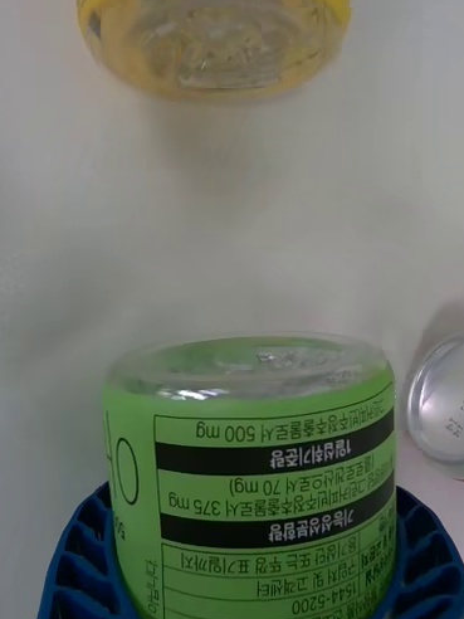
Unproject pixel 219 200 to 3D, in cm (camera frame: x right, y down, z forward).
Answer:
(-0.4, -3.4, 15.7)

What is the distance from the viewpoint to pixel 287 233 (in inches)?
6.50

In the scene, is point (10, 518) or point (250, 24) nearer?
point (250, 24)

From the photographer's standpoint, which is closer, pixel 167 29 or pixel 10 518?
pixel 167 29

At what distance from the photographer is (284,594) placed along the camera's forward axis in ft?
0.287

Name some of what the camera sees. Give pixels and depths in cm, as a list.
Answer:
- green bottle (253, 493): 8.6 cm

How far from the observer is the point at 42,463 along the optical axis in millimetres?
141

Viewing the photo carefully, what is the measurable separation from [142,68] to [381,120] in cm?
8.7

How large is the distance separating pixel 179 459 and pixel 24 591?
0.299 feet

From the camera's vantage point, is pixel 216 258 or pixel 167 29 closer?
pixel 167 29

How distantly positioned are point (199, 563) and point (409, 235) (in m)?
0.139

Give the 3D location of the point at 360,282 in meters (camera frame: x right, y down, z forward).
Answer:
(0.046, -0.009, 0.175)

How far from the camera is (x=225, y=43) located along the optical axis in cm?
12.3

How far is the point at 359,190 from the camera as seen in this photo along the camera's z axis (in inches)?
6.85

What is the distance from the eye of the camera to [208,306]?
0.157m

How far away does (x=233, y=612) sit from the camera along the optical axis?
8.7 cm

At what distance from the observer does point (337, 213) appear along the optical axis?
0.171 meters

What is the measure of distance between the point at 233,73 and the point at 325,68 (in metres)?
0.045
